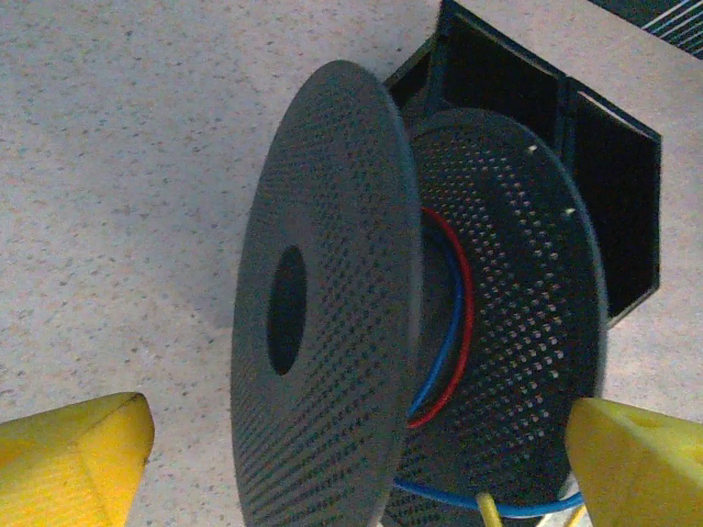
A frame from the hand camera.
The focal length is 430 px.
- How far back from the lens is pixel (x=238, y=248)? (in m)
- 0.278 m.
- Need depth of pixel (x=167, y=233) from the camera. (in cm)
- 25.9 cm.
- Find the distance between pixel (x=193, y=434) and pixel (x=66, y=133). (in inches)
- 7.4 in.
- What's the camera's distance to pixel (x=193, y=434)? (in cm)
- 25.0 cm.
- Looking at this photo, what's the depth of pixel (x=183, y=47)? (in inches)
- 11.0 in.
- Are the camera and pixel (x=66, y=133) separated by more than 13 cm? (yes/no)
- Yes.
